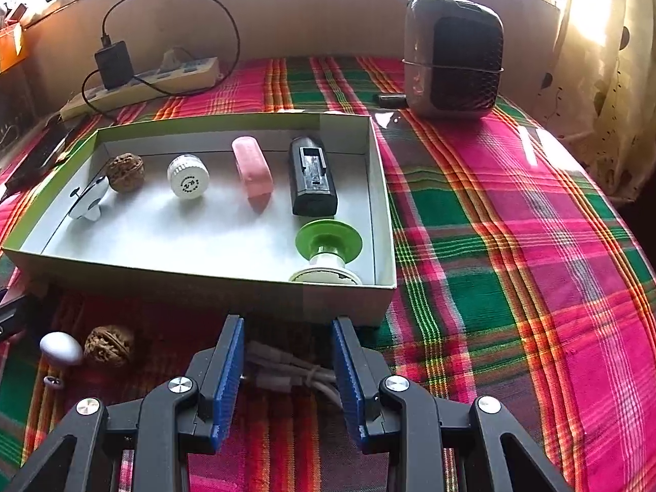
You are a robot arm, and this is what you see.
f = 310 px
> If the camera image were flipped horizontally, on which side of the white cap near <188, 178> would the heater appear, left or right?
A. left
B. right
A.
> Compared with the spot now at the image centre, does the power strip slip out of the picture earlier or later when the camera turns left?
A. later
B. earlier
A.
> With x increasing toward the image's left edge, which of the green spool or the heater has the larger x?
A. the green spool
B. the heater
A.
> Which should a helper touch first if told to work through the objects from left to right in this photo, the green spool or the power strip?
A. the power strip
B. the green spool
A.
> To make 'the white cap near <188, 178> is ___ the camera than the power strip' true, which would you put in the blank, farther from or closer to?
A. farther from
B. closer to
B.
